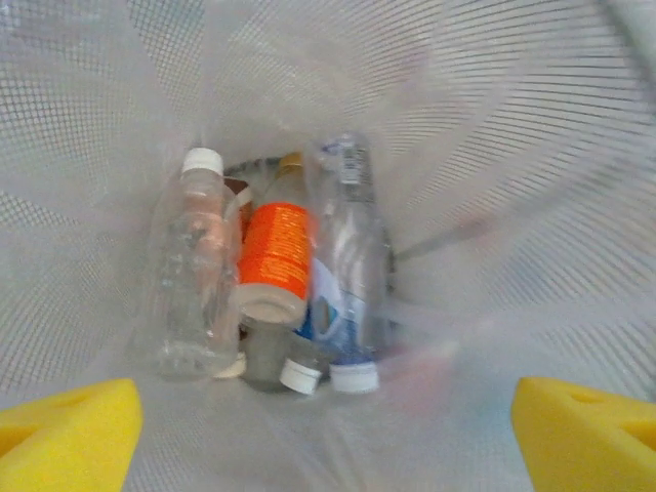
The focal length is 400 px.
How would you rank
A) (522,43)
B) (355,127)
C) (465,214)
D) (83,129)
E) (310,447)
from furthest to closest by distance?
(355,127) → (465,214) → (310,447) → (83,129) → (522,43)

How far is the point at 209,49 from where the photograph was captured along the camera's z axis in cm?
21.4

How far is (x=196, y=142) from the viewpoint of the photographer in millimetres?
286

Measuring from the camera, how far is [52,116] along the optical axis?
6.78 inches

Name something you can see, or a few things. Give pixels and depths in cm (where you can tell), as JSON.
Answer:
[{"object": "orange-labelled bottle", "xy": [275, 254], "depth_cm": 28.5}, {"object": "blue-labelled bottle", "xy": [349, 257], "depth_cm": 29.6}, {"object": "clear white-capped bottle", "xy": [195, 287]}]

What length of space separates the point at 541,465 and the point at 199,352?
21.9cm

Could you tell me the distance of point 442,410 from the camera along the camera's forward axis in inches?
7.70

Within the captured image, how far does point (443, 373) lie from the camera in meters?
0.21

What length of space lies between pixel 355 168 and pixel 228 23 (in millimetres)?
127

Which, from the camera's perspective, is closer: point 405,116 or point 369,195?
point 405,116

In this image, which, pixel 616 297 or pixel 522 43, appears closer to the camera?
pixel 616 297

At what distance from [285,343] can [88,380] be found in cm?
15.7

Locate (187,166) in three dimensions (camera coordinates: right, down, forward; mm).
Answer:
(-98, -59, 291)

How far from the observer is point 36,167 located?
172 millimetres

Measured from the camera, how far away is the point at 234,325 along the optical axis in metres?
0.29

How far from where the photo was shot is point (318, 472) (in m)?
0.20

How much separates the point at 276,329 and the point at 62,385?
156 mm

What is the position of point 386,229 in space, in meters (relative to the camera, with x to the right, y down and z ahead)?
(0.058, -0.017, 0.363)
